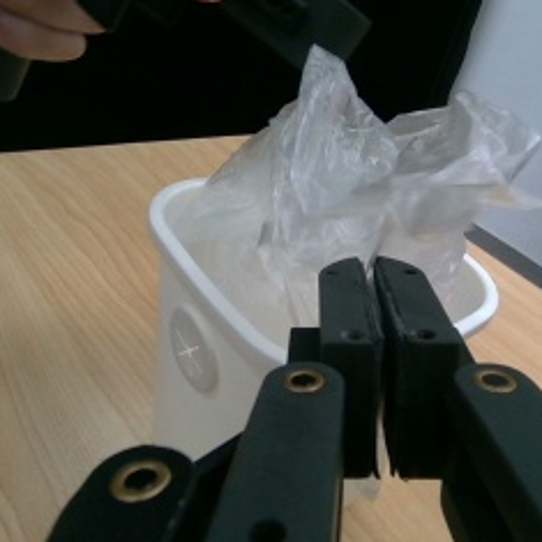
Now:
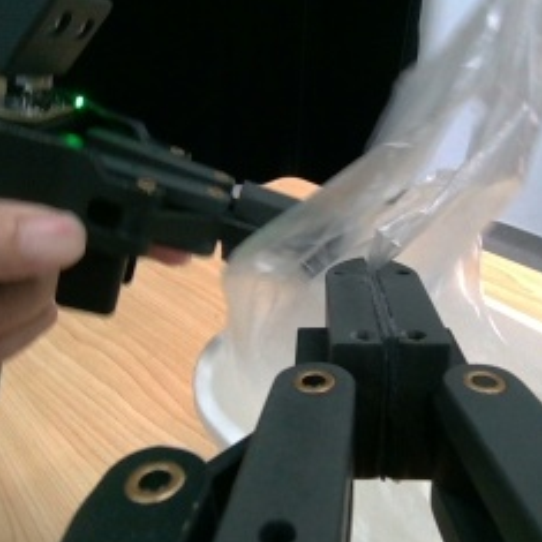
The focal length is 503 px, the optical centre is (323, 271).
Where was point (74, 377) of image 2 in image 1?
[59, 242]
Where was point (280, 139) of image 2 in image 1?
hidden
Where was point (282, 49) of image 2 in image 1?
hidden
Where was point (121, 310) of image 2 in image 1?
[115, 200]
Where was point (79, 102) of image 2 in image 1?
out of view
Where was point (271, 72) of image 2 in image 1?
hidden
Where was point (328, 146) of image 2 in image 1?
hidden
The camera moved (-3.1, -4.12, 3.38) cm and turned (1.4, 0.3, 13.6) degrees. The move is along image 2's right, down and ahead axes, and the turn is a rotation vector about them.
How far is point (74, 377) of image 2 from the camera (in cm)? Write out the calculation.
Match in image 1: (59, 242)
Lens distortion: small
Without the rotation = (59, 242) rotated by (-1.4, -0.3, -13.6) degrees = (58, 318)
Parallax in y = 318 − 377 = -59 px
Pixels from centre = 318 − 271 = 47 px
Depth = (focal length × move down − pixels from centre × move ahead) / parallax = (503 × (-4.12) − 47 × 3.38) / (-59) = (-2072.36 − 158.86) / (-59) = -2231.22 / (-59) = 37.8 cm
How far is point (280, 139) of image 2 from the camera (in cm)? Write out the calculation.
Match in image 1: hidden, so can't triangulate
Estimated depth ≈ 156.6 cm
